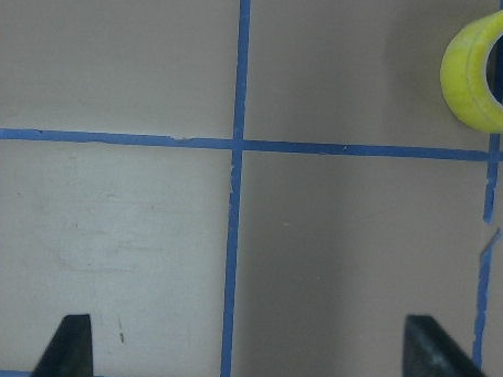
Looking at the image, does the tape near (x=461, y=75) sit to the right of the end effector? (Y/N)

Y.

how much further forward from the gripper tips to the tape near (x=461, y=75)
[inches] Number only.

11.6

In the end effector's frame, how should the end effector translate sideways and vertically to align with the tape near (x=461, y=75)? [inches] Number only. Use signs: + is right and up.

[8.2, 3.3]

